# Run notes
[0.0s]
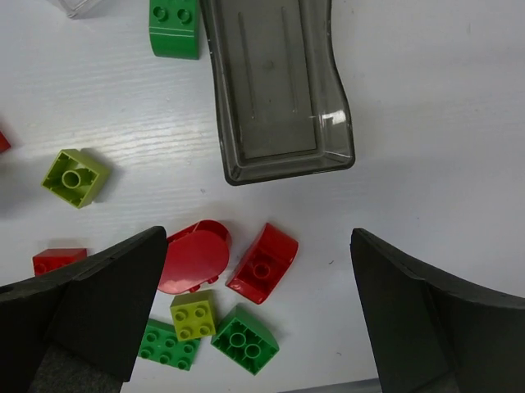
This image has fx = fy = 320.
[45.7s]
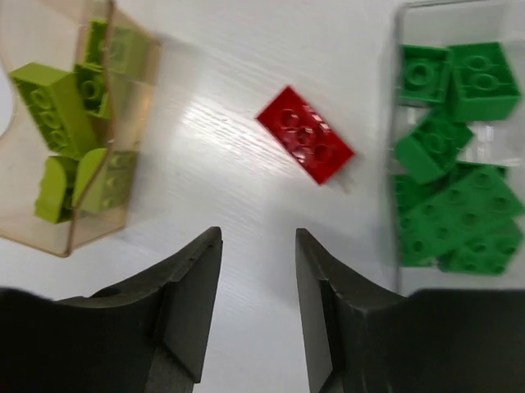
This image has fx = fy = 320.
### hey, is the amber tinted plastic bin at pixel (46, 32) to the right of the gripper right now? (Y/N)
N

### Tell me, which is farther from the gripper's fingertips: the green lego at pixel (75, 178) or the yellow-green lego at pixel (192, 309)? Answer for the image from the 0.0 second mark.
The green lego

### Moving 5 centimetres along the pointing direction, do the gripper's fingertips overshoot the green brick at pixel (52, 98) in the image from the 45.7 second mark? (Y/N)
N

